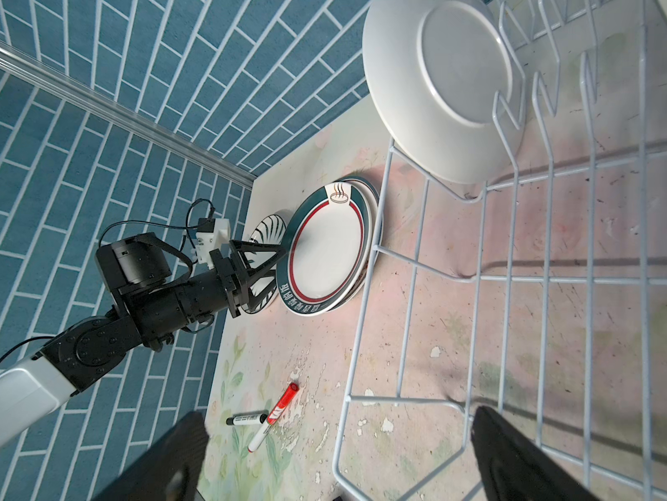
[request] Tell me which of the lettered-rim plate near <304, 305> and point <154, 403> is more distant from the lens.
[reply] My answer is point <154, 403>.
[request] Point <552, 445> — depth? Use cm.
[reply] Estimated at 20.1 cm.
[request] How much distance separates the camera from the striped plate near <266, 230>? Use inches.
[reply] That's 25.6 in.
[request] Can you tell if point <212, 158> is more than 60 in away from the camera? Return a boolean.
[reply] false
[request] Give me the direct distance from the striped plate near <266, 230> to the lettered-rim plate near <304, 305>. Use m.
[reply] The distance is about 0.279 m.
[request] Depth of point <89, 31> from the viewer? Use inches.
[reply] It's roughly 20.0 in from the lens.
